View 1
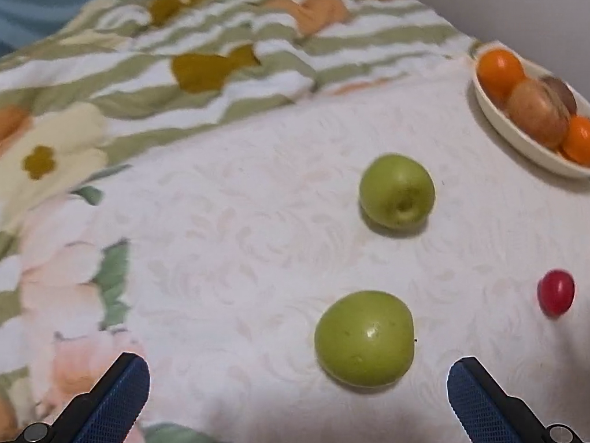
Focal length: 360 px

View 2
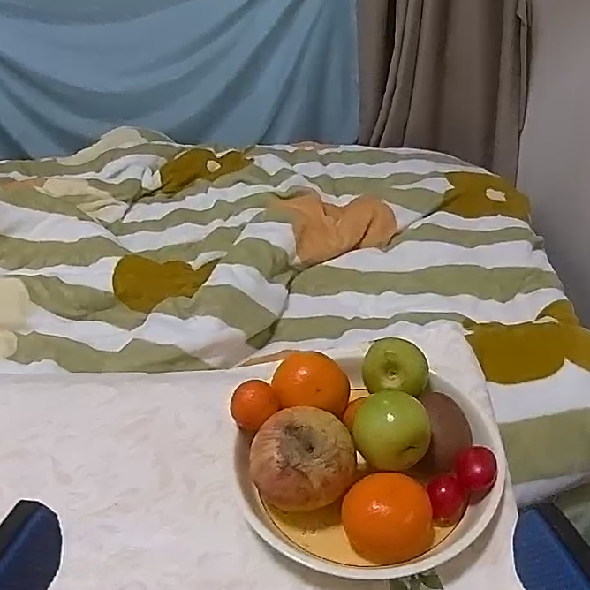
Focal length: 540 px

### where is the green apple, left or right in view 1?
Right.

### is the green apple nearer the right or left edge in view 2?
Right.

